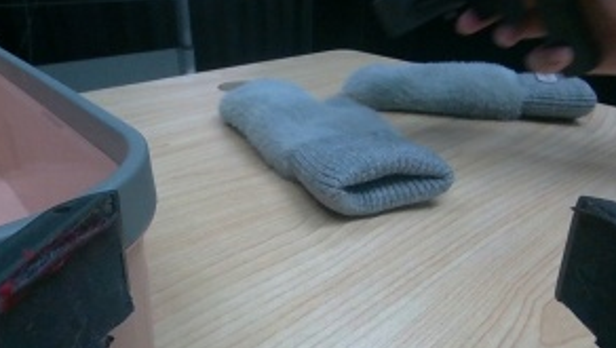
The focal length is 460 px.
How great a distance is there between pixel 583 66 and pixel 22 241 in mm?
317

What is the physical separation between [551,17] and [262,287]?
230 mm

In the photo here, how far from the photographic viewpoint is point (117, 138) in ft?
0.412

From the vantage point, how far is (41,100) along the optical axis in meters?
0.180

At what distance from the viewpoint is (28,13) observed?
1.092m

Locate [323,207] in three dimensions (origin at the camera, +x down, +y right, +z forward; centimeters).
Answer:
(2.0, 0.9, 27.2)

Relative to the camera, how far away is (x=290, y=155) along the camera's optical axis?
0.939 ft

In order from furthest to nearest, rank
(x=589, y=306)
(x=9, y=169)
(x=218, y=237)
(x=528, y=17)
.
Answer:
(x=528, y=17), (x=9, y=169), (x=218, y=237), (x=589, y=306)

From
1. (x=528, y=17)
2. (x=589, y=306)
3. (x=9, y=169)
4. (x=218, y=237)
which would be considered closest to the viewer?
(x=589, y=306)

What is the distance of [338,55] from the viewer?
0.681 m

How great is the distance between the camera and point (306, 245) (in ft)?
0.771

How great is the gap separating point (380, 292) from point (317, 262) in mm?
35

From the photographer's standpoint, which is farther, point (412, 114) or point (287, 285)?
point (412, 114)

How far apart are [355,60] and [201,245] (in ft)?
1.594

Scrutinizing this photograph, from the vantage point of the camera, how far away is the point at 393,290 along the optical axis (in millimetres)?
204

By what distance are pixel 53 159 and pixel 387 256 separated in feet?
0.513

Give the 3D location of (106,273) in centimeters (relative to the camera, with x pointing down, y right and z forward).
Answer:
(1.7, -3.4, 7.7)

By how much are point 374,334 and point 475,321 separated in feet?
0.142

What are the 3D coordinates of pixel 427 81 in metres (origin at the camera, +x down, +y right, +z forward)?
(-0.086, 0.110, 0.432)

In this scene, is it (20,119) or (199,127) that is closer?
(20,119)

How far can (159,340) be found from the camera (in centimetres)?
17.3

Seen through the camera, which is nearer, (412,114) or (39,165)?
(39,165)

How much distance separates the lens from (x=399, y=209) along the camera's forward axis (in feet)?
0.889
